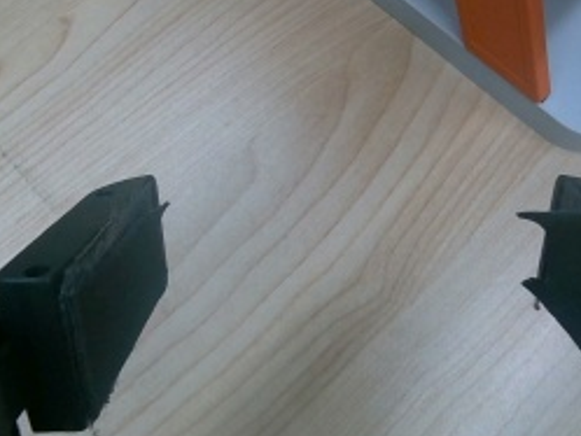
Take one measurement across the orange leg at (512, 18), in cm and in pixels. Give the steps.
Real size ≈ 3.1 cm
Endpoints: (461, 23), (543, 16)
Size in the image = √((543 − 461)² + (23 − 16)²) = 82 px
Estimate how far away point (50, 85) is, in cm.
20.1
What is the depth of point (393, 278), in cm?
18.2
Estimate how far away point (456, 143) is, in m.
0.201
